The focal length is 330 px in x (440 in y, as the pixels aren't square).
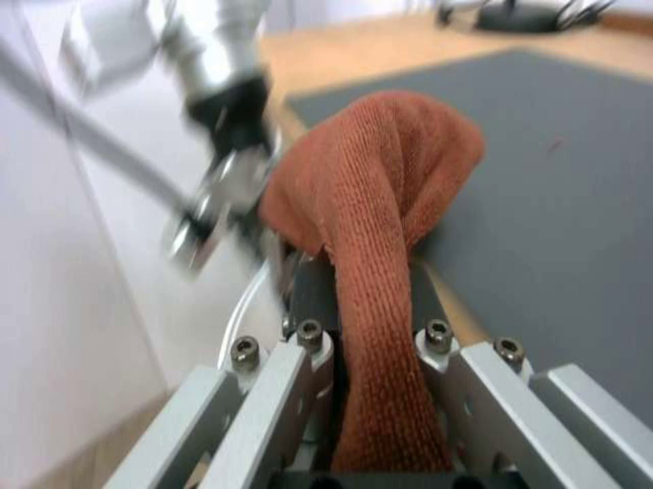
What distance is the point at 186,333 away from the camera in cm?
102.2

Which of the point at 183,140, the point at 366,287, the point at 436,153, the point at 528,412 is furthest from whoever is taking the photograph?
the point at 183,140

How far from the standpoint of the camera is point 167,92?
2.388ft

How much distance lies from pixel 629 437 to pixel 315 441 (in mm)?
66

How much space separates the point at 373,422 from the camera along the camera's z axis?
0.078m

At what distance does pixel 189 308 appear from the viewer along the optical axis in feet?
3.243

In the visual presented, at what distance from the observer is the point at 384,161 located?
11.3 cm

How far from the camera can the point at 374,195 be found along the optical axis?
0.333 ft

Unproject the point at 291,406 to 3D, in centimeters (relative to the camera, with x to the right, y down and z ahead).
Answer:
(-0.7, 2.5, 7.1)

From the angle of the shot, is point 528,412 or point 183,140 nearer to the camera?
point 528,412

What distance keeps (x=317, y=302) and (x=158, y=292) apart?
0.963 metres

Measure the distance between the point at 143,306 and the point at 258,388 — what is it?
1.015 meters

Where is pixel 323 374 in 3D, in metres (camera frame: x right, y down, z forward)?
(-0.001, 0.024, 0.086)

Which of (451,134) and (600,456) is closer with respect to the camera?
(600,456)

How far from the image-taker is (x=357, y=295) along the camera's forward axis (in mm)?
90

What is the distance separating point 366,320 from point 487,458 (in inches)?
1.37

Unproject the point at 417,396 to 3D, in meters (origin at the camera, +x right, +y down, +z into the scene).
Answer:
(0.022, 0.026, 0.079)

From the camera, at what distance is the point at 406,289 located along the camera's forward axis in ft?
0.300

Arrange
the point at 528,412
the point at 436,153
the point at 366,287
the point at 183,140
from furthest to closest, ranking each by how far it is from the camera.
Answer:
the point at 183,140 > the point at 436,153 > the point at 366,287 > the point at 528,412

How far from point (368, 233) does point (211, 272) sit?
93.0 centimetres

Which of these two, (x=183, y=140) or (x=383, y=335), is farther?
(x=183, y=140)

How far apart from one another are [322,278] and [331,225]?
0.014 meters

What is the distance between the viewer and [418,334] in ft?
0.301
